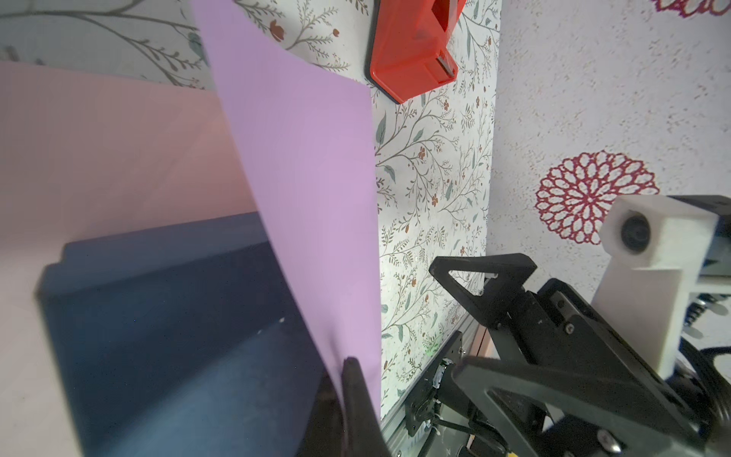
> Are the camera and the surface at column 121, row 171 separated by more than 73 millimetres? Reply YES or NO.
YES
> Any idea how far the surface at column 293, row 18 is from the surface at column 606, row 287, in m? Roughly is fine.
About 0.27 metres.
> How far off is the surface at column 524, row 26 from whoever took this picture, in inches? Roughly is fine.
Maybe 20 inches.
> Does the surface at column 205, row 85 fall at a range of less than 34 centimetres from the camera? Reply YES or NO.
YES
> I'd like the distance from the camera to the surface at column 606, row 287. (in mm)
Close to 169 millimetres.
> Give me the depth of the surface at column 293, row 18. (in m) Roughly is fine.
Roughly 0.18 metres.
